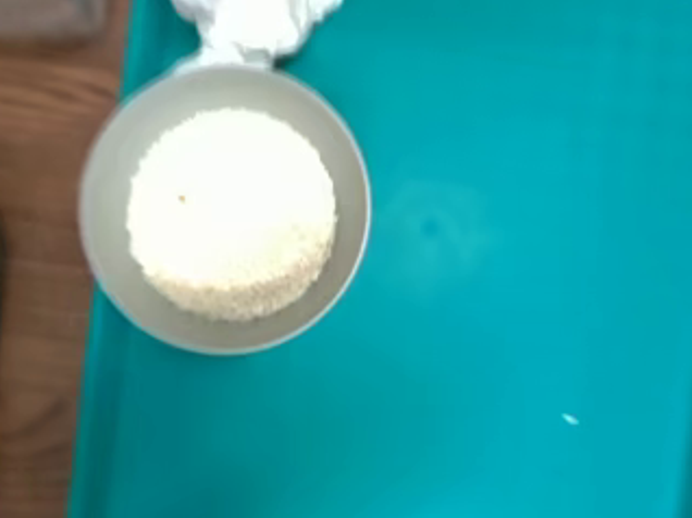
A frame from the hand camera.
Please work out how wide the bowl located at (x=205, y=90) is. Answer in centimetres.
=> approx. 12.1 centimetres
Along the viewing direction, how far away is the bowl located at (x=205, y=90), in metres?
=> approx. 0.308 metres
